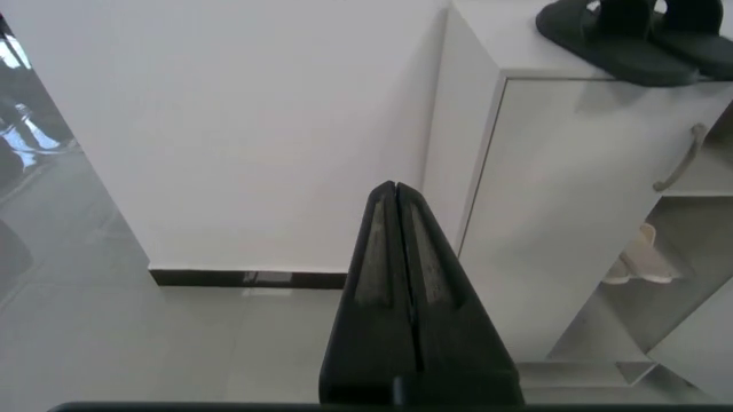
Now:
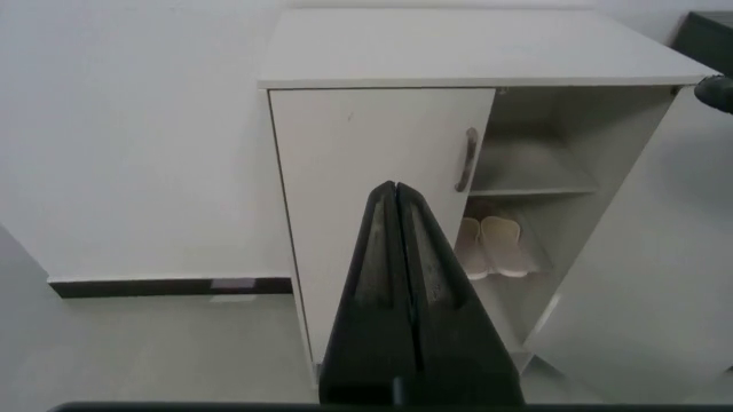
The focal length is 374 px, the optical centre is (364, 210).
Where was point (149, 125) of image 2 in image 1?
[287, 114]
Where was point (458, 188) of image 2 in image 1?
[658, 187]
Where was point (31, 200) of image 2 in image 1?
[153, 187]
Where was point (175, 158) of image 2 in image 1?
[303, 149]
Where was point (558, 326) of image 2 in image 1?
[698, 336]
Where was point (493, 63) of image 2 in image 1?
out of view
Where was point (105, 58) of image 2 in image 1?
[261, 45]
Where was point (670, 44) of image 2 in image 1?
out of view
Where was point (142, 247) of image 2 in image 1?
[247, 238]
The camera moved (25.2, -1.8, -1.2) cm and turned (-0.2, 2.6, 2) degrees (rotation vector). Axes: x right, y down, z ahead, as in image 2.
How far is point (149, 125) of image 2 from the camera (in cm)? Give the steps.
Same point in image 1: (287, 114)
Lens distortion: small
Corrected for the turn = (287, 114) rotated by (0.2, -2.6, -2) degrees = (266, 115)
Shift in x = 266 - 149 = 117 px
Pixels from centre = 266 - 364 = -98 px
Depth = (focal length * move right - pixels from centre * move ahead) / shift = (374 * 25.2 - (-98) * (-1.2)) / 117 = (9424.8 - 117.6) / 117 = 9307.2 / 117 = 79.5 cm
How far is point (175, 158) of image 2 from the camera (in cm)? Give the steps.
Same point in image 1: (303, 149)
Lens distortion: small
Corrected for the turn = (303, 149) rotated by (0.2, -2.6, -2) degrees = (283, 150)
Shift in x = 283 - 175 = 108 px
Pixels from centre = 283 - 364 = -81 px
Depth = (focal length * move right - pixels from centre * move ahead) / shift = (374 * 25.2 - (-81) * (-1.2)) / 108 = (9424.8 - 97.2) / 108 = 9327.6 / 108 = 86.4 cm
